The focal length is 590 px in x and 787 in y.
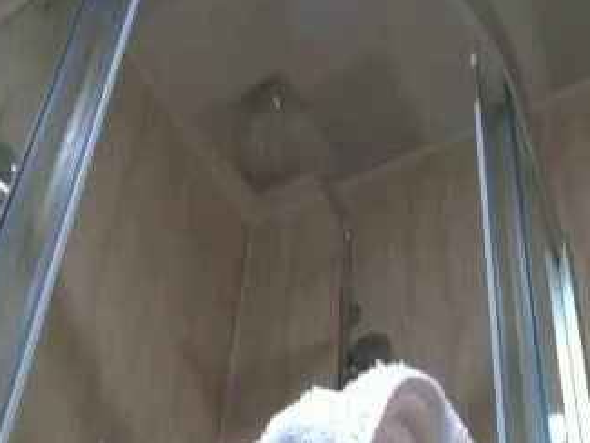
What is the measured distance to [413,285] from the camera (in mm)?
1385

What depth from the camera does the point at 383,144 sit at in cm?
153.5

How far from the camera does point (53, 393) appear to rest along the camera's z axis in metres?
1.104

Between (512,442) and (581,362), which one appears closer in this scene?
(512,442)

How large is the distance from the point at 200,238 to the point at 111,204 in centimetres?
28.3

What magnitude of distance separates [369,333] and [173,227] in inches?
20.57

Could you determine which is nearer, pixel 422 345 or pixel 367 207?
pixel 422 345

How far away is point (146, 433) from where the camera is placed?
125.4 cm

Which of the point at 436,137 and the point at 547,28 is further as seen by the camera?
the point at 436,137

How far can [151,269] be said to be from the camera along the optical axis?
139.6 centimetres

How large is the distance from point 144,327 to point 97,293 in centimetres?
12.9

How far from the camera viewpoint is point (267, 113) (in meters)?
1.200

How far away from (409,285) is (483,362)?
242mm

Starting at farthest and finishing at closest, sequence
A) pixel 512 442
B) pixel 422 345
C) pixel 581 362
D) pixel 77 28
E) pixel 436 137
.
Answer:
pixel 436 137 > pixel 422 345 > pixel 581 362 > pixel 77 28 > pixel 512 442

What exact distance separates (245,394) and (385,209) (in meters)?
0.507

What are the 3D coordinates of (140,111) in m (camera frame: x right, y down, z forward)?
(-0.378, -0.200, 1.499)

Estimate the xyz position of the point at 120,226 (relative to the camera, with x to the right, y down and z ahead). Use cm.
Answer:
(-39.0, 1.0, 135.0)

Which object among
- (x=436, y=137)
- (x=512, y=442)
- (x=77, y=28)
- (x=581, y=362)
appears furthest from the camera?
(x=436, y=137)

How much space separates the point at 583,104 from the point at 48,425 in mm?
1263

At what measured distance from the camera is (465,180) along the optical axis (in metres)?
1.406

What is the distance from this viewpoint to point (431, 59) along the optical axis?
1376mm

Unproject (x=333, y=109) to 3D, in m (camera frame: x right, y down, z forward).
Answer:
(0.097, -0.203, 1.491)

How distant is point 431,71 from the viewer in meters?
1.397
